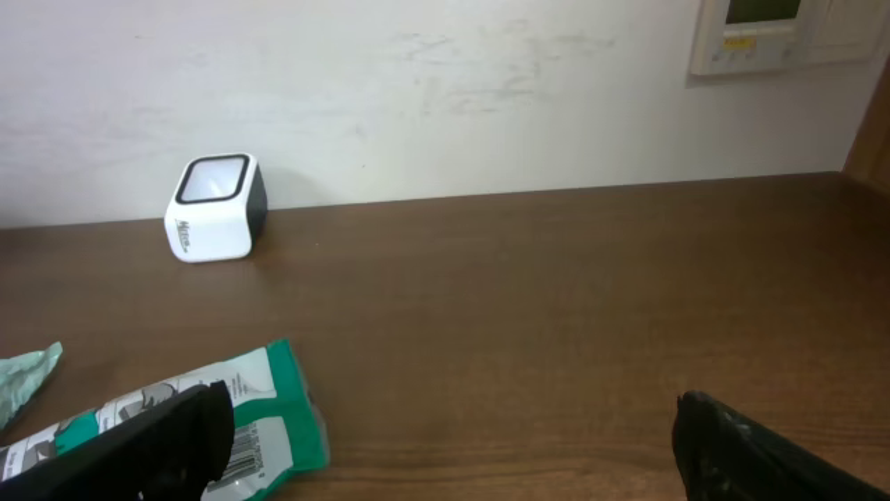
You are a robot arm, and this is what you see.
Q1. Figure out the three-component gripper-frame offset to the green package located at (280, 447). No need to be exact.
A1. 10 cm to the left, 15 cm down and 13 cm forward.

